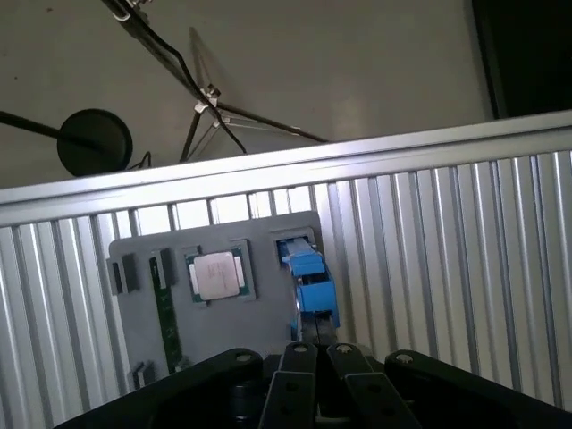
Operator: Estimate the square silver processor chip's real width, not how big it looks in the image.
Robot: 39 millimetres
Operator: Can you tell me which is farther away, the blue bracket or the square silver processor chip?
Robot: the square silver processor chip
